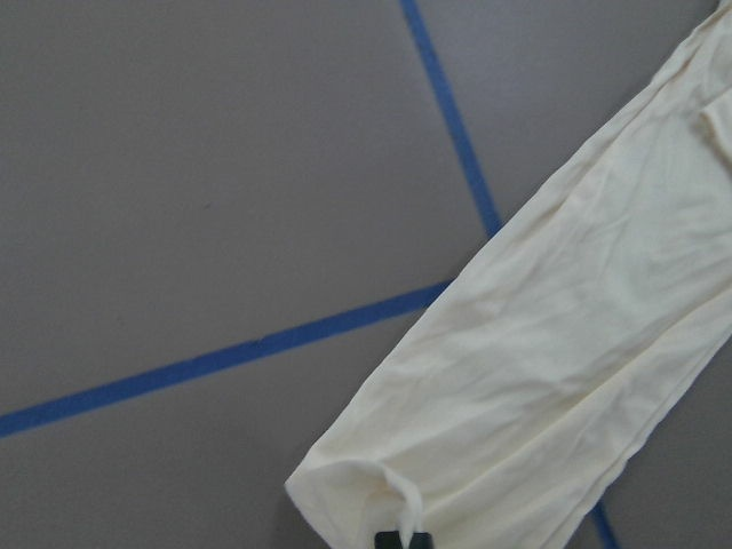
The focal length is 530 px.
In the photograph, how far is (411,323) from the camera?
0.269m

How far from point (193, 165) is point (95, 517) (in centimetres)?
17.8

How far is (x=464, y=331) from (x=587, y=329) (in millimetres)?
63

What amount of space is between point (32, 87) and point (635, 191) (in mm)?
342

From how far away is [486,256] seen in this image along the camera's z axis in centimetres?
27.7

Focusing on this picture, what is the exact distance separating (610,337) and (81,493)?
26.2cm

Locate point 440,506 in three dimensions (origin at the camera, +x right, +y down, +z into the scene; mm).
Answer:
(33, 102, 238)

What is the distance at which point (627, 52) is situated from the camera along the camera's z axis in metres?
0.325

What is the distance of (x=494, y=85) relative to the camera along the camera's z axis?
1.027 ft

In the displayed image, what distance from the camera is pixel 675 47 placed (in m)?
0.328

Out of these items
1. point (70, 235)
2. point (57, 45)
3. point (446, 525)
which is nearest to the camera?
point (446, 525)

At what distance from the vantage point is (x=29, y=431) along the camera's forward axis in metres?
0.245

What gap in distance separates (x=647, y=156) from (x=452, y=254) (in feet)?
0.425

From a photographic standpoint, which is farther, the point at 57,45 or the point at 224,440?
the point at 57,45

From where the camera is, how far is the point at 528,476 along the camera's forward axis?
0.245 m

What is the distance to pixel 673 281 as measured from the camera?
11.05 inches

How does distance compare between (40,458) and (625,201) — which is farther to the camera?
(625,201)

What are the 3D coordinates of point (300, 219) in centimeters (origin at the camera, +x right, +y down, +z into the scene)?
(-3.5, -3.1, 28.2)

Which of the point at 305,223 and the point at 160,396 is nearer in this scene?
the point at 160,396

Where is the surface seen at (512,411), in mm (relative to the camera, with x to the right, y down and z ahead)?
(70, 64, 255)

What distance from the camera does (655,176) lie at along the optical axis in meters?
0.298

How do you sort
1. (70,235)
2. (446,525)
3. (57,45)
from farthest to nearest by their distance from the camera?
1. (57,45)
2. (70,235)
3. (446,525)

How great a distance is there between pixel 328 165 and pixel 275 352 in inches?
4.19
